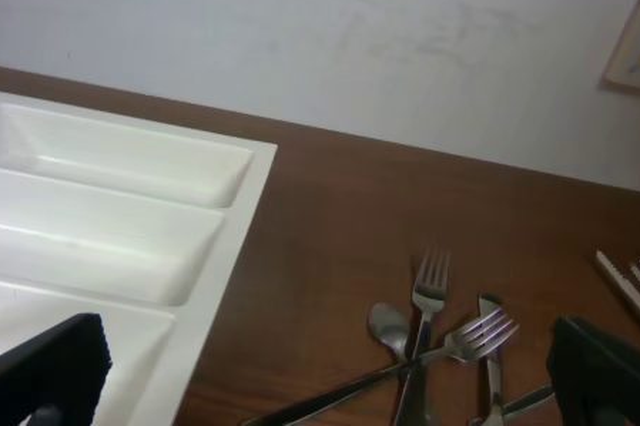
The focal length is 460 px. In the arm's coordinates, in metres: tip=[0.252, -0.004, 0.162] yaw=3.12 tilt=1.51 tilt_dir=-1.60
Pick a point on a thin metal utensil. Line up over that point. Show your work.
Thin metal utensil: pixel (481, 335)
Where the gripper would land: below the picture
Gap right in the picture ≈ 0.148 m
Gap up in the picture ≈ 0.177 m
Picture right, in the arm's axes = (cos(yaw), sin(yaw)) = (cos(3.12), sin(3.12)) = (-1.000, 0.022)
Picture up, in the arm's axes = (-sin(yaw), cos(yaw)) = (-0.022, -1.000)
Move = gap right × picture right + gap up × picture up = 0.148 × (-1.000, 0.022) + 0.177 × (-0.022, -1.000) = (-0.152, -0.174) m
Goal = tip + move = (0.252, -0.004) + (-0.152, -0.174) = (0.100, -0.178) m
Length of the move = √((-0.152)² + (-0.174)²) = 0.231 m
Lined up before moving (within 0.02 m)? 0.231 ≥ 0.02, so no
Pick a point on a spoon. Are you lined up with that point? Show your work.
Spoon: pixel (389, 325)
Where the gripper would land: below the picture
Gap right in the picture ≈ 0.078 m
Gap up in the picture ≈ 0.174 m
Picture right, in the arm's axes = (cos(yaw), sin(yaw)) = (cos(3.12), sin(3.12)) = (-1.000, 0.022)
Picture up, in the arm's axes = (-sin(yaw), cos(yaw)) = (-0.022, -1.000)
Move = gap right × picture right + gap up × picture up = 0.078 × (-1.000, 0.022) + 0.174 × (-0.022, -1.000) = (-0.082, -0.172) m
Goal = tip + move = (0.252, -0.004) + (-0.082, -0.172) = (0.170, -0.176) m
Length of the move = √((-0.082)² + (-0.172)²) = 0.191 m
Lined up (within 0.02 m)? 0.191 ≥ 0.02, so no
